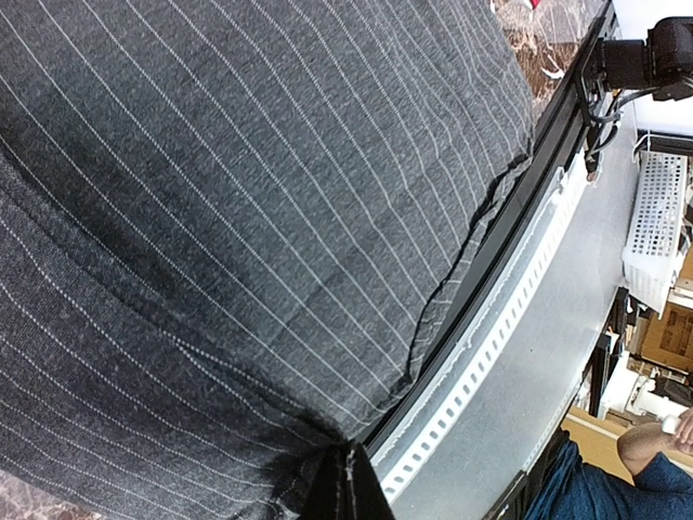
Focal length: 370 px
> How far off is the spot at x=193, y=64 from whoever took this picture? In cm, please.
about 10cm
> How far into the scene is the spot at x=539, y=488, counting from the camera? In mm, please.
about 654mm
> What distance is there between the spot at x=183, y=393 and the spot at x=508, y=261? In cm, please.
about 24cm
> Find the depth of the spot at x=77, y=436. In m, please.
about 0.10m
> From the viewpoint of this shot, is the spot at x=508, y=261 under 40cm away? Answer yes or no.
yes
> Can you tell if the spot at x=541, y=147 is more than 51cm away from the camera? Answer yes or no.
no
